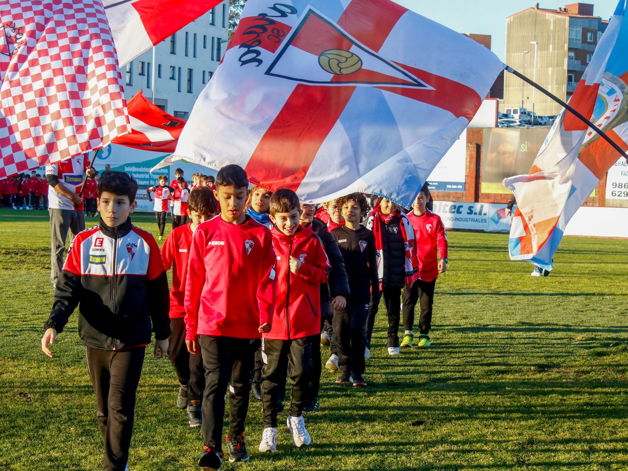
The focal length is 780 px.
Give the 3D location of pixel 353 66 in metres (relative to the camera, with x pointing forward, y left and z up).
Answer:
(5.51, -0.28, 1.19)

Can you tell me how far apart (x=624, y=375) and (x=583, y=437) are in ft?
7.36

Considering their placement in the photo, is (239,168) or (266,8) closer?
(239,168)

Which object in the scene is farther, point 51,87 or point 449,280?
point 449,280

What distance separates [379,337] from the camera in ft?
29.6

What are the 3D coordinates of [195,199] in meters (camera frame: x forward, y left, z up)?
(5.66, 0.86, 0.26)

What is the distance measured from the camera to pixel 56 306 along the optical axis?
14.1 feet

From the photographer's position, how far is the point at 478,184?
38.2 m

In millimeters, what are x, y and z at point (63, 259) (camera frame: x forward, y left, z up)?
(11406, 3632, -344)

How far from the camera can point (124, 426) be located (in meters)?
4.27

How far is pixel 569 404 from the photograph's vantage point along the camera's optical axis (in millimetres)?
6283

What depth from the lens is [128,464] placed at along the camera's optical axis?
15.5 feet

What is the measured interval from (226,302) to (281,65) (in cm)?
177

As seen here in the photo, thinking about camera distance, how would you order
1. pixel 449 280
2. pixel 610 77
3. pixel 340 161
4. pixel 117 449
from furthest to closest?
pixel 449 280
pixel 610 77
pixel 340 161
pixel 117 449

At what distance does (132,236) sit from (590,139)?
12.2ft

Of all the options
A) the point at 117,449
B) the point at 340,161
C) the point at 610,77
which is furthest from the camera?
the point at 610,77

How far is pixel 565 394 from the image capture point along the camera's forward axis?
6590 mm

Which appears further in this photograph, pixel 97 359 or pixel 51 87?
pixel 51 87

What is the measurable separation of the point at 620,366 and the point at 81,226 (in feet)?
23.5

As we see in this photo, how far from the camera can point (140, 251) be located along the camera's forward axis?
437 cm

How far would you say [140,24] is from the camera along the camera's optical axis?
21.8ft

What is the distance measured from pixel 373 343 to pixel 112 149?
29581 millimetres

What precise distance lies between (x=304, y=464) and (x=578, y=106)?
3258 millimetres
